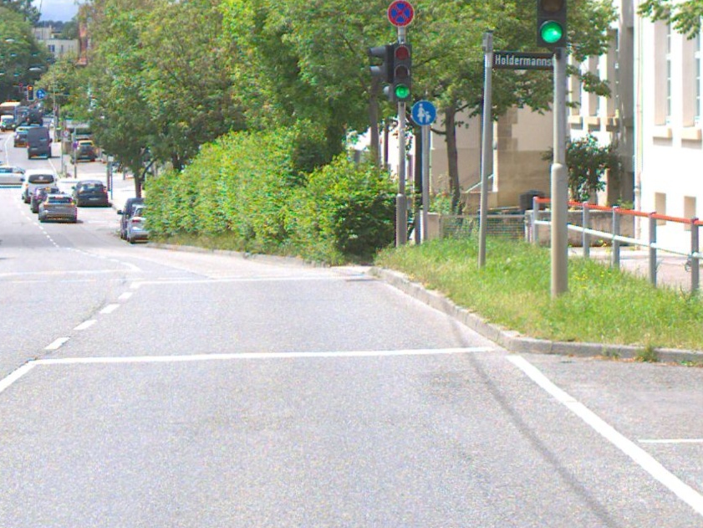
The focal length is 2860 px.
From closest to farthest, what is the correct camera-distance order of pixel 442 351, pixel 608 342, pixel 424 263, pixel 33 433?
pixel 33 433, pixel 608 342, pixel 442 351, pixel 424 263

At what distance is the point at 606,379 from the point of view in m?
21.9

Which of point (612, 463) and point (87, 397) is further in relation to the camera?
point (87, 397)

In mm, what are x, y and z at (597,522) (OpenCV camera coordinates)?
(1115, 1167, 13133)

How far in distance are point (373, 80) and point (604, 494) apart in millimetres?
33726

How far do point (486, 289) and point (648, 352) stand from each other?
8.05 metres

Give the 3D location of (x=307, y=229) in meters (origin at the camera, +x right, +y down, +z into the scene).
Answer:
(-0.86, -0.67, 56.17)

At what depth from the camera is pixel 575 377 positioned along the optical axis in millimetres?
21909

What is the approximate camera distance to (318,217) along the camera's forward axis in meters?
53.7

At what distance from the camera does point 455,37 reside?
47678mm

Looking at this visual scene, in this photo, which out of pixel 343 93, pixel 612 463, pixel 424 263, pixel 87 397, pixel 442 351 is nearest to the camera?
pixel 612 463

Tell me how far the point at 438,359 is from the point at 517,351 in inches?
37.1

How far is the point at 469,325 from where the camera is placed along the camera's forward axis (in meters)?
29.2

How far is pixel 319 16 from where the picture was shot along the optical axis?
155 ft

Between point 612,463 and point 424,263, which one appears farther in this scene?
point 424,263

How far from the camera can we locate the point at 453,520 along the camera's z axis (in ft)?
43.8

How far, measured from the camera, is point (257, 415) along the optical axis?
1913cm

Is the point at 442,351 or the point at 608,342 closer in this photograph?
the point at 608,342

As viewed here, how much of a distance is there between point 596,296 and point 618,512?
47.8 feet

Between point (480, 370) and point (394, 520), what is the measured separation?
9676 mm

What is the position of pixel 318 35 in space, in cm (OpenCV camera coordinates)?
(-58, -392, 4954)

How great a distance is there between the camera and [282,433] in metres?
17.8

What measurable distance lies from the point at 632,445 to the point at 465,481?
2.17 m
